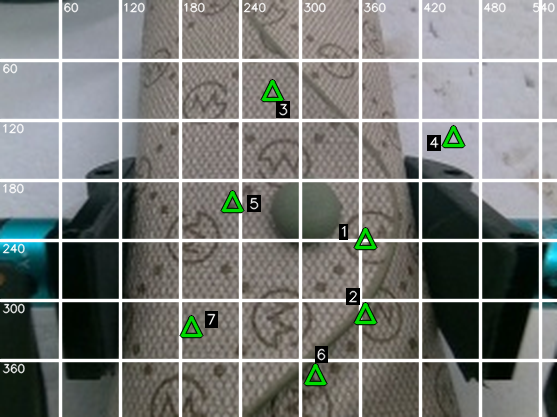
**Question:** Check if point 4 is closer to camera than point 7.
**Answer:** No

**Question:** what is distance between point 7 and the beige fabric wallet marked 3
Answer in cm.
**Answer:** 4.4

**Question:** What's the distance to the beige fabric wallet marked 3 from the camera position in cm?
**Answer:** 8.7

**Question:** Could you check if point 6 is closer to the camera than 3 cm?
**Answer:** No

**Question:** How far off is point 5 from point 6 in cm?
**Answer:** 2.9

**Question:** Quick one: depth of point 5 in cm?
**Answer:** 7.9

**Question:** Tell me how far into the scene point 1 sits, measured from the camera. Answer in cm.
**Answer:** 7.8

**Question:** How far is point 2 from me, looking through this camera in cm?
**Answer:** 7.5

